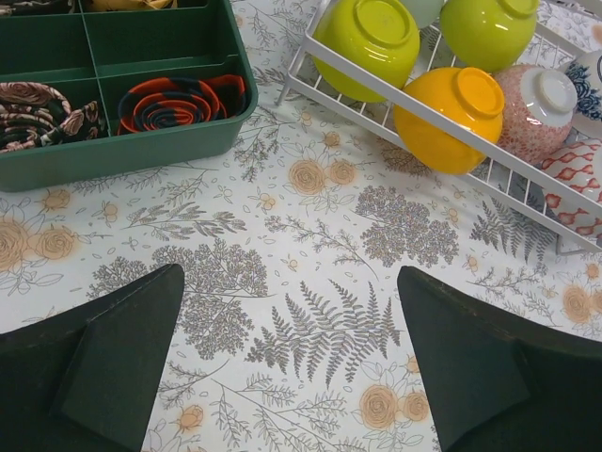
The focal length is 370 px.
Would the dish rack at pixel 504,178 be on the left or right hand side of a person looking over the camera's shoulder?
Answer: right
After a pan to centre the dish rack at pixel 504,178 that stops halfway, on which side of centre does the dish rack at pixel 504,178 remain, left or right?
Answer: right
